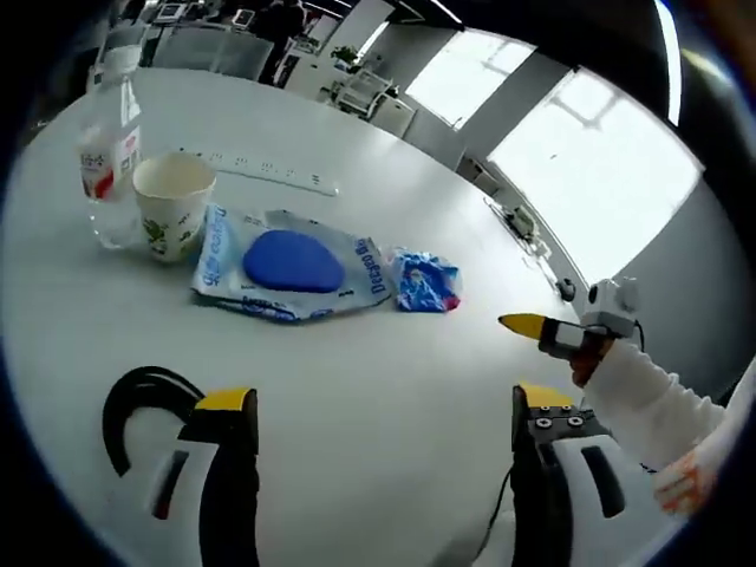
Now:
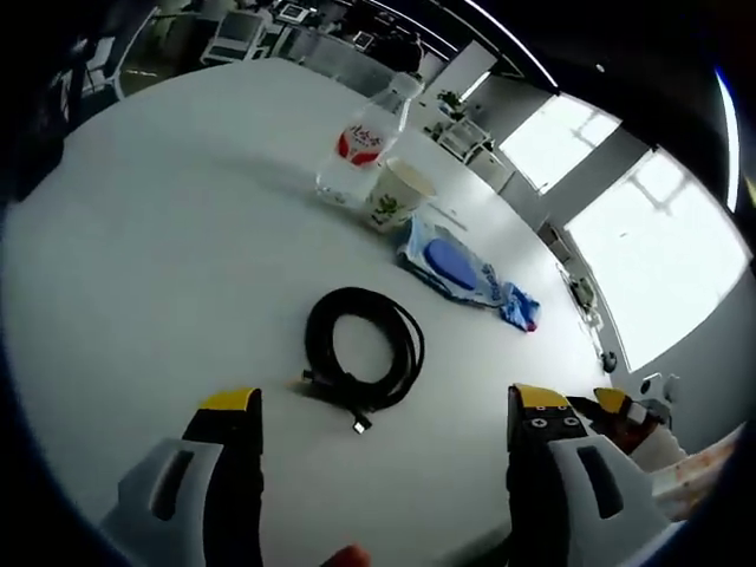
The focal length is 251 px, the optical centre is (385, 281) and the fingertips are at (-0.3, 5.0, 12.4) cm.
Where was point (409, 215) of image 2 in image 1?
[190, 227]
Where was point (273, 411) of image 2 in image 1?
out of view
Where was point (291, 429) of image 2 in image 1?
out of view
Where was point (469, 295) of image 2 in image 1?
[325, 306]
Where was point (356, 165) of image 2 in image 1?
[100, 198]
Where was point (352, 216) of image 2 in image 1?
[138, 255]
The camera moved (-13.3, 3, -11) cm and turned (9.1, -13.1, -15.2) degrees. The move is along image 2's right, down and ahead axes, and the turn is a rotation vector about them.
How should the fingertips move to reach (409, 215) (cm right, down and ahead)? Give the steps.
In image 1: (190, 227)
Lens distortion: too large to triangulate
Estimated depth ~ 29.5 cm
Right of the camera ~ 2.9 cm
Down from the camera ~ -7.9 cm
Offset = (right, down, depth) - fingertips = (2.9, -7.9, 29.5) - (-0.3, 5.0, 12.4) = (3.2, -12.9, 17.1) cm
Would the fingertips close on that exact spot? no
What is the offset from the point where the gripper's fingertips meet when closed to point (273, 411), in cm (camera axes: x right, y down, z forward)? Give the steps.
In image 1: out of view, so can't triangulate
Estimated depth ~ 14.0 cm
Right of the camera ~ -7.6 cm
Down from the camera ~ 8.8 cm
Offset = (right, down, depth) - fingertips = (-7.6, 8.8, 14.0) - (-0.3, 5.0, 12.4) = (-7.3, 3.8, 1.6) cm
Would the fingertips close on that exact spot? no
